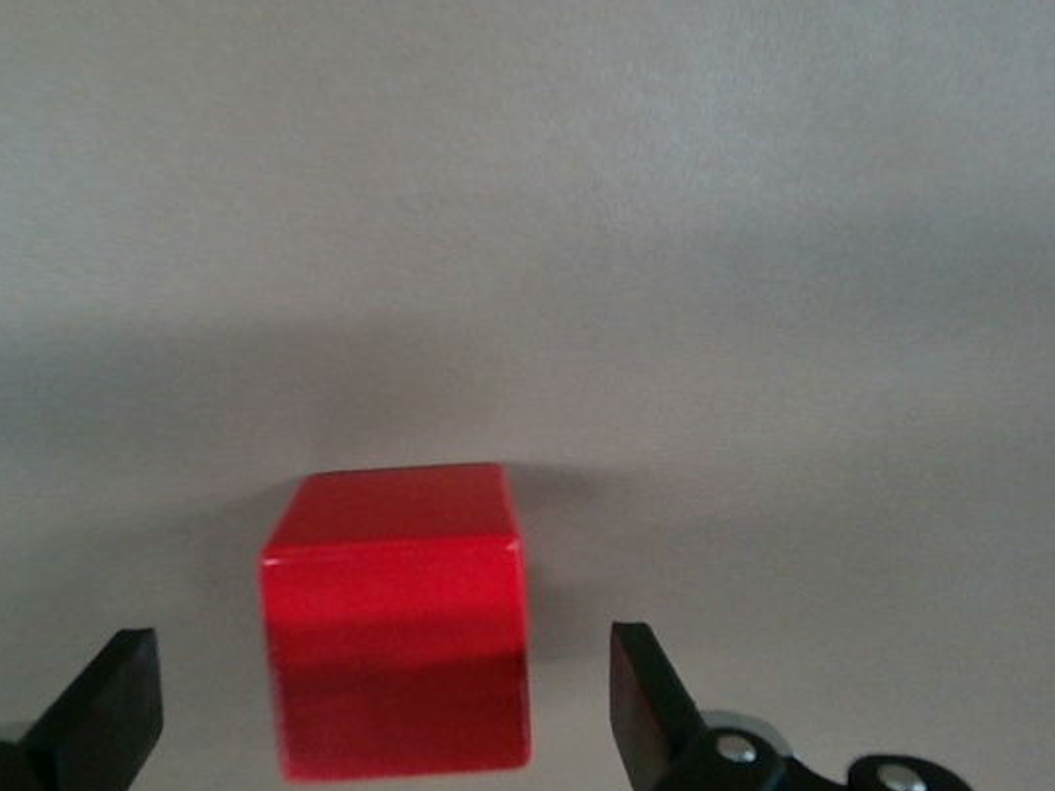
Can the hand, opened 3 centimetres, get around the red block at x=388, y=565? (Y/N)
N
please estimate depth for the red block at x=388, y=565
It's roughly 14.1 centimetres from the lens.
